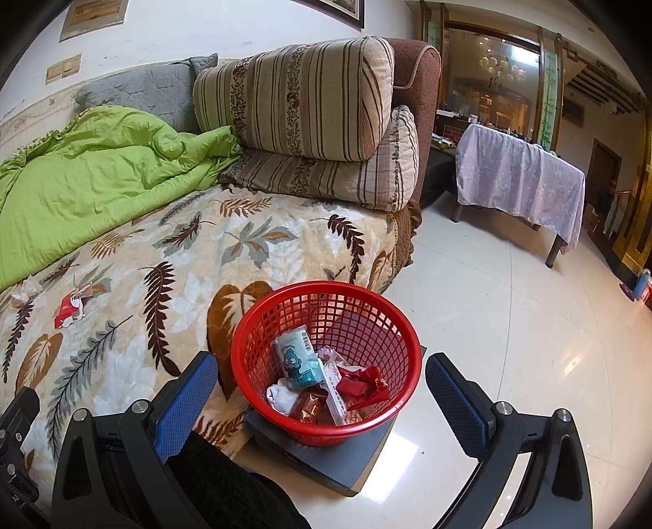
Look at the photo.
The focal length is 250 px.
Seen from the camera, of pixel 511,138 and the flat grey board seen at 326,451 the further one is pixel 511,138.
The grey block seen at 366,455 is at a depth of 12.3 inches.
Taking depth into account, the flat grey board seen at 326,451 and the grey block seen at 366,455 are 2.5 inches apart.
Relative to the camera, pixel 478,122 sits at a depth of 77.5 inches.
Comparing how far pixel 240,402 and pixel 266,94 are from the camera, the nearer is pixel 240,402.
